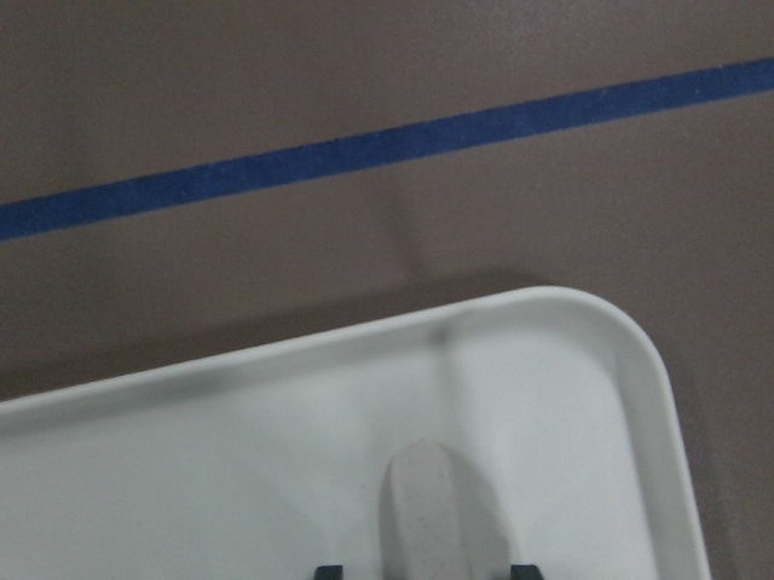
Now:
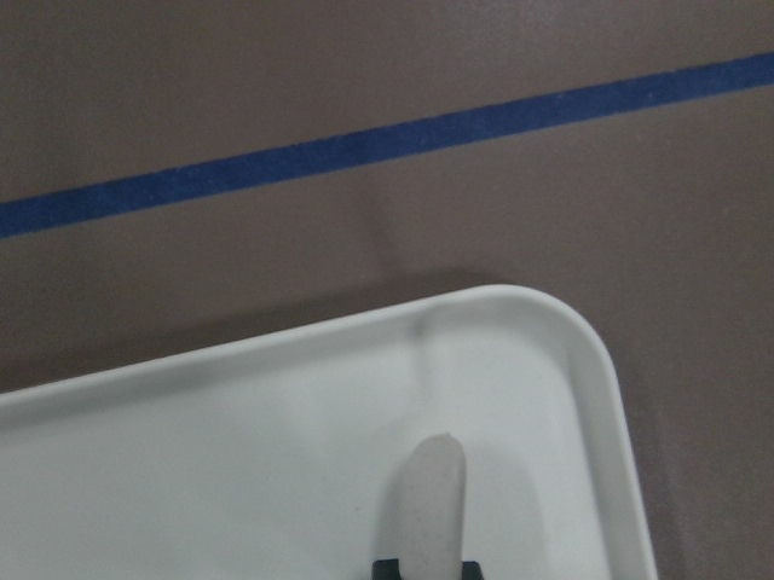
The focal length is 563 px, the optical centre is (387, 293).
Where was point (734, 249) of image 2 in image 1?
out of view
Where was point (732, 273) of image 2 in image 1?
out of view
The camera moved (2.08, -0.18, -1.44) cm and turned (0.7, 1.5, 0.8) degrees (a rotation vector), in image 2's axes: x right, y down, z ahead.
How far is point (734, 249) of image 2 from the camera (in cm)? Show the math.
Same point in image 1: out of view, so can't triangulate
Depth ≈ 18.5 cm
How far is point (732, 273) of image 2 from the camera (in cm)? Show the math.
Same point in image 1: out of view, so can't triangulate
Depth ≈ 18.4 cm
